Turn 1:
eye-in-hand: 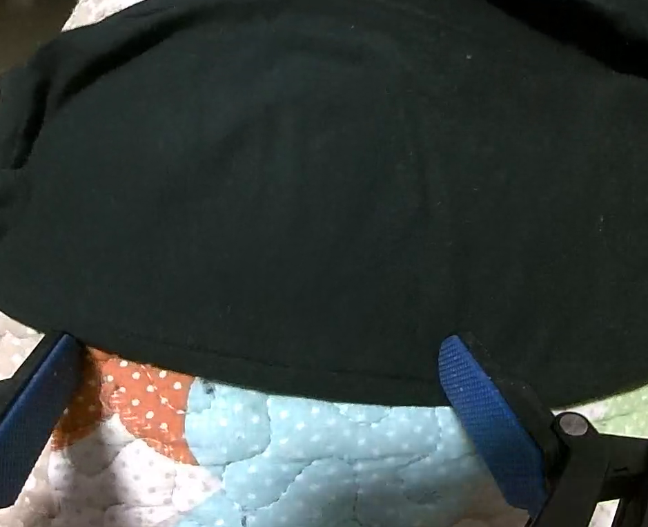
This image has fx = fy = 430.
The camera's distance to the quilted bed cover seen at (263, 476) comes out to 0.099 m.
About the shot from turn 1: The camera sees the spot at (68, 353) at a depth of 0.098 m.
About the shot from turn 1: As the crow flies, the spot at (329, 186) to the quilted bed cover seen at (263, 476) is 0.083 m.
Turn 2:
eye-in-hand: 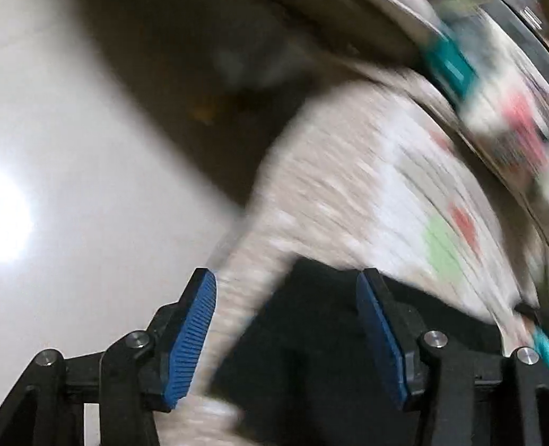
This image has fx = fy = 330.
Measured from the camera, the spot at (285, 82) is 0.577 m away.
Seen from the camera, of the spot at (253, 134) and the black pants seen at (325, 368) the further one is the spot at (253, 134).
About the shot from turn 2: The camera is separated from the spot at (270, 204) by 0.266 m.
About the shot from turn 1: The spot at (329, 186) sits 0.125 m from the camera.
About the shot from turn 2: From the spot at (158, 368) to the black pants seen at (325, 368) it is 0.132 m.
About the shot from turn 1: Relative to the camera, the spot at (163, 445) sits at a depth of 0.099 m.
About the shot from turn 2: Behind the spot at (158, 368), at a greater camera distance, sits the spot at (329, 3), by 0.271 m.
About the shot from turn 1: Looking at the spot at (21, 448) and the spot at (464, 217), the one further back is the spot at (464, 217).
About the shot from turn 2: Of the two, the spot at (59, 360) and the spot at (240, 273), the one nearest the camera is the spot at (59, 360).
